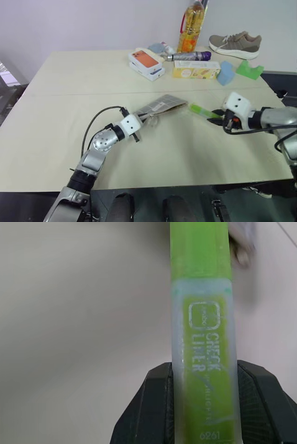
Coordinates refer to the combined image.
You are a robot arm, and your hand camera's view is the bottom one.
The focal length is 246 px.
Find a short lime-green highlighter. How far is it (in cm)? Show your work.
Position in the image: (202, 360)
Endpoints: (172, 350), (235, 348)
Span in the image = sqrt((235 - 172)**2 + (350 - 348)**2) = 63 px
Real span ~ 2.2 cm
Depth = focal length * real span / span in the image = 246 * 2.2 / 63 = 8.6 cm
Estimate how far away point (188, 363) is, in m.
0.084
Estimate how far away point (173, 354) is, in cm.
8.8
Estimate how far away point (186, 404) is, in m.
0.082
